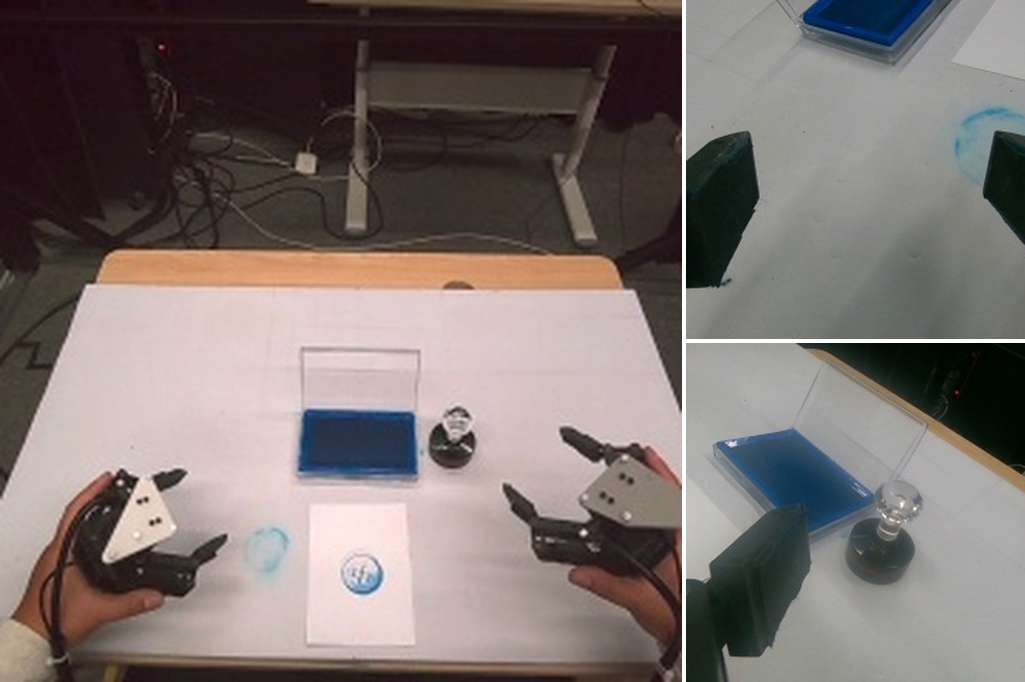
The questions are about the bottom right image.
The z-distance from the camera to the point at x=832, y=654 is 19.1 centimetres.
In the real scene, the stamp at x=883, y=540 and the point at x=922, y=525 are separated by 8.4 centimetres, point to point.
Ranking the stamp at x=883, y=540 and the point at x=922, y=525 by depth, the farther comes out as the point at x=922, y=525.
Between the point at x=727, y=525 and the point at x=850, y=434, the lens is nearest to the point at x=727, y=525.
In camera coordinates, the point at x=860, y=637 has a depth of 20.3 centimetres.
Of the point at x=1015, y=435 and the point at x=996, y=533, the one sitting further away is the point at x=1015, y=435.
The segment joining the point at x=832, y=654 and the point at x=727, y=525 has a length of 12.7 centimetres.
